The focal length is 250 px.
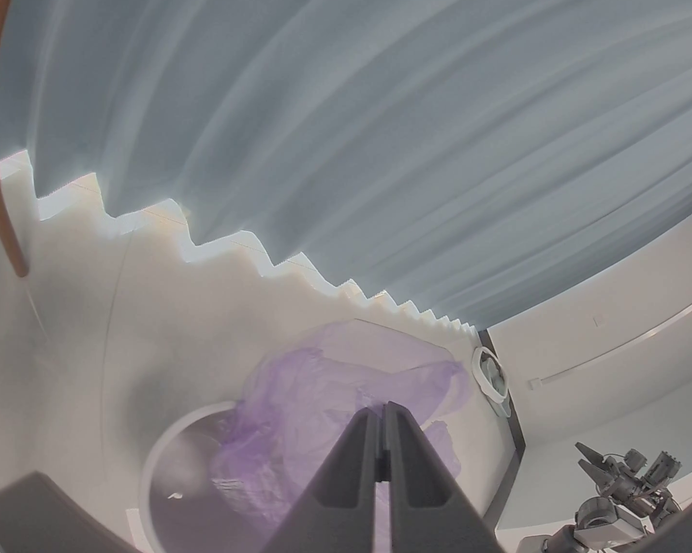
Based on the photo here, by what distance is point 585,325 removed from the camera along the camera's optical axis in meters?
1.291

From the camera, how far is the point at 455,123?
0.368 metres

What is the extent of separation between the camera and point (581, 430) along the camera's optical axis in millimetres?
1144

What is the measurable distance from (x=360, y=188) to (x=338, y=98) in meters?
0.188

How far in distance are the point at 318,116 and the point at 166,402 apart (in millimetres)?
528

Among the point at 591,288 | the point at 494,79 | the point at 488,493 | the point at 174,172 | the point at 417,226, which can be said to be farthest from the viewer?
the point at 591,288

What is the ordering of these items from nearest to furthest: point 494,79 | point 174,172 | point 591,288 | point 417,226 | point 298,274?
point 494,79
point 174,172
point 417,226
point 298,274
point 591,288

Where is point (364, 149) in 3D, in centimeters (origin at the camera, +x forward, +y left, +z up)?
(44.7, -3.1, 24.2)

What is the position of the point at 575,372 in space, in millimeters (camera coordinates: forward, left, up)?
(1279, -1641, -706)

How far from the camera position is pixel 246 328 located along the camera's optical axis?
0.548 m

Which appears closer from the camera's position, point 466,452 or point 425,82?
point 425,82

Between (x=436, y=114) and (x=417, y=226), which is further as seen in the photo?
(x=417, y=226)

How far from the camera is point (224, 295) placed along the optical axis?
0.546 meters

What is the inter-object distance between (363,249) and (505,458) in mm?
1721

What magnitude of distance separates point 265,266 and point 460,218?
563mm

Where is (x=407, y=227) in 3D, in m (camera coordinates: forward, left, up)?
(0.613, -0.154, 0.124)

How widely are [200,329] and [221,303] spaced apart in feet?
0.263

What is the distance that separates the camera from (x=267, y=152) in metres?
0.345

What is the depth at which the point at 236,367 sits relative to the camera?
19.13 inches

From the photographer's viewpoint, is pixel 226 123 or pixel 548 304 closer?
pixel 226 123

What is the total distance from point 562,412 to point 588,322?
2.313 ft

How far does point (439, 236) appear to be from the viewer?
2.329 feet

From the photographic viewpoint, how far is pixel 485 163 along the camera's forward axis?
0.480 meters
